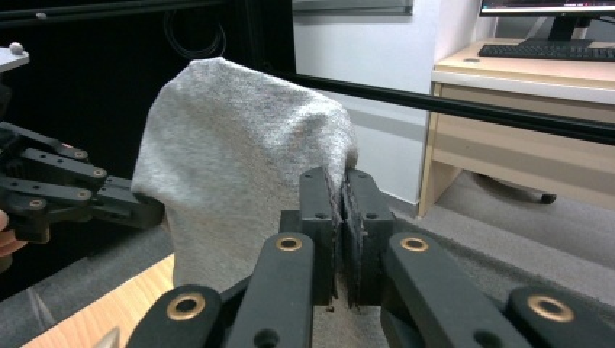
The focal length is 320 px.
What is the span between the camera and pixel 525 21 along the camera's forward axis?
148.6cm

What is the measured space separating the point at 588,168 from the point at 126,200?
1.316m

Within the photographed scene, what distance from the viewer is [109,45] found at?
1149 mm

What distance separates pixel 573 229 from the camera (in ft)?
4.491

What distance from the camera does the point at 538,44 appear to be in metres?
1.246

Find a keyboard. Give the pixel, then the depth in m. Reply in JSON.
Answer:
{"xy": [544, 50], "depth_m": 1.145}

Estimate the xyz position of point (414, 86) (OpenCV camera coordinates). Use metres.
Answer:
(0.428, -0.351, 1.245)

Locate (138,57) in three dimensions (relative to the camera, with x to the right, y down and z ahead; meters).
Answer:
(-0.661, -0.463, 1.231)

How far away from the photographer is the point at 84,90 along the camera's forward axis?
1.139 meters

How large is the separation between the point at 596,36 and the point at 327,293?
6.381 ft

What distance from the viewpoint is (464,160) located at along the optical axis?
129.2 centimetres

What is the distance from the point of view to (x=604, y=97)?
0.874m

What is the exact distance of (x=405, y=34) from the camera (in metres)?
1.176

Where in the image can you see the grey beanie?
(240, 180)

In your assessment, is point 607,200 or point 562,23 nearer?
point 607,200

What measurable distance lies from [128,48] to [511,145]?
148.0 centimetres

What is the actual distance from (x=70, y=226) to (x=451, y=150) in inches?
65.41

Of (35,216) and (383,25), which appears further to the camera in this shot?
(383,25)

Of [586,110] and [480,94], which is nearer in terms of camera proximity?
[586,110]
